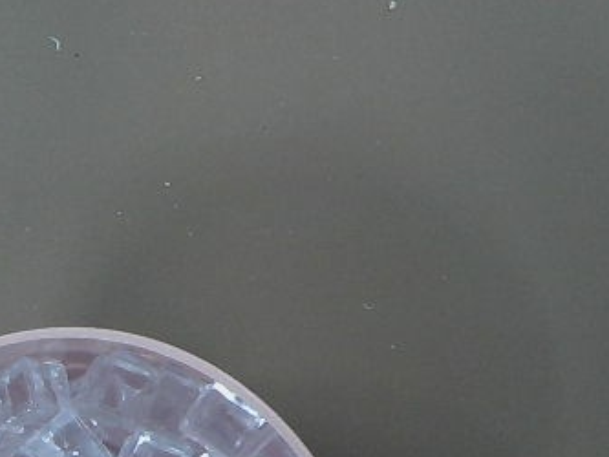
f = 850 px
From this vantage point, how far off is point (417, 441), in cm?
35.7 centimetres.

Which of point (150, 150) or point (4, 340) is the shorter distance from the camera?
Point (4, 340).

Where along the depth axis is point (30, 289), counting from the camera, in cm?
38.1 centimetres.

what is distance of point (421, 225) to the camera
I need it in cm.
36.3 centimetres.

